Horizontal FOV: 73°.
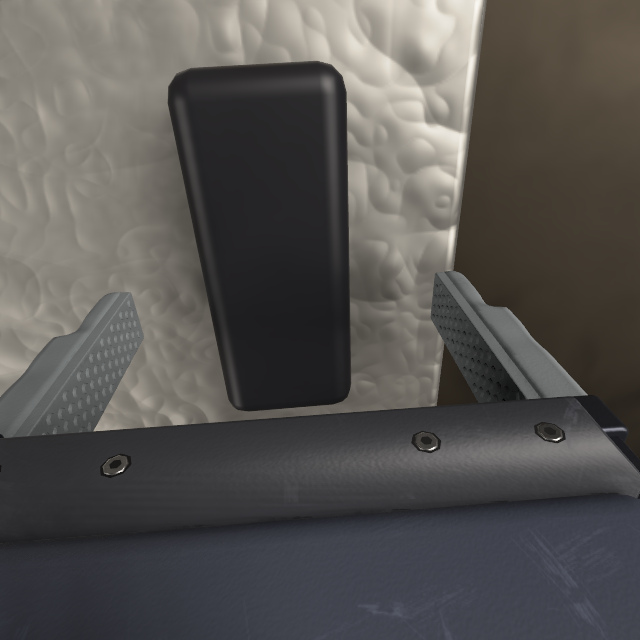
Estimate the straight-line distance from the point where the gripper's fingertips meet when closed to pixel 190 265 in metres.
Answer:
0.044

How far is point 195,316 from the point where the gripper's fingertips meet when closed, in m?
0.046

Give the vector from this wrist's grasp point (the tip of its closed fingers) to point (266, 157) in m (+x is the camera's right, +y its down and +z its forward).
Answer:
(-0.002, -0.040, -0.042)

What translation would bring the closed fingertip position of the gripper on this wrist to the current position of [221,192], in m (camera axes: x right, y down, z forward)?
(-0.016, -0.031, -0.038)

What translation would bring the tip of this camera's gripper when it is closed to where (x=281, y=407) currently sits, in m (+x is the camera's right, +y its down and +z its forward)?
(-0.003, 0.040, 0.005)

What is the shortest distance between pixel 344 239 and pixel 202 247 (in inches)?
1.76

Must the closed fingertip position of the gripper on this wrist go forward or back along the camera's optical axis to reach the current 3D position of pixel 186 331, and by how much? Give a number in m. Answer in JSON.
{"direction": "forward", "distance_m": 0.024}

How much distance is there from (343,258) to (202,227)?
4.5 cm

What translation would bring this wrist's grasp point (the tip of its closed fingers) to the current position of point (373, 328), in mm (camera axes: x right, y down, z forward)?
(37, 9, 30)

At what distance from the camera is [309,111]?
116 mm

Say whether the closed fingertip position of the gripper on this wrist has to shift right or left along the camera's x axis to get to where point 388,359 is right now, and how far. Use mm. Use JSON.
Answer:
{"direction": "right", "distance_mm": 45}

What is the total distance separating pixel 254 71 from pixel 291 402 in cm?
11.1

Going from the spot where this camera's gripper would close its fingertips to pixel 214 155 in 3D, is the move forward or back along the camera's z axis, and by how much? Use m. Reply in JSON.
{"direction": "back", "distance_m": 0.044}

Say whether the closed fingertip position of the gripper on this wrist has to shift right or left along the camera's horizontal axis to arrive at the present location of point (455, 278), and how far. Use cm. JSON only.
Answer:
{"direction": "right", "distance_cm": 6.1}

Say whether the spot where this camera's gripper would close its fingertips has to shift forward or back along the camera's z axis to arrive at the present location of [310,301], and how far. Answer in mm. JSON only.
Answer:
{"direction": "back", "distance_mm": 18}

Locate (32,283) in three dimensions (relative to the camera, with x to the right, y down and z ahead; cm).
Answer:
(-11.5, -1.5, 17.2)

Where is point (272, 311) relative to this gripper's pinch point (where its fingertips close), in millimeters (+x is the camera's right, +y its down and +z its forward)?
(-4, 3, -18)

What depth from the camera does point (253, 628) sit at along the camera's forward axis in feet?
0.156

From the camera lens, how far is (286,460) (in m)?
0.069

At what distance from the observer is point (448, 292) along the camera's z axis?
14.6 centimetres
